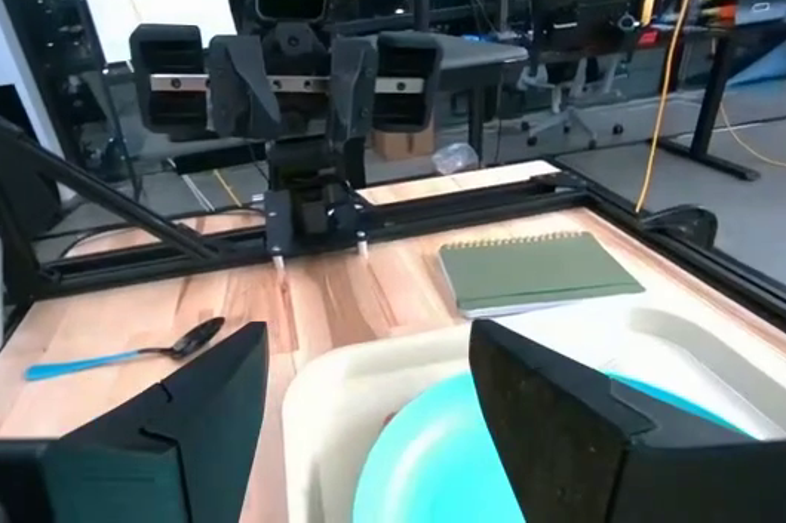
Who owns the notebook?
Can't tell from the photo.

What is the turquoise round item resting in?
It is resting in a cream-coloured tray.

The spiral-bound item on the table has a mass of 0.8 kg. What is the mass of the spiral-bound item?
The spiral-bound item has a mass of 0.8 kg.

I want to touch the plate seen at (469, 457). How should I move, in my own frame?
right: 3.2 inches, then down: 7.1 inches, then forward: 6.2 inches

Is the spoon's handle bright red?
No, the spoon's handle is blue.

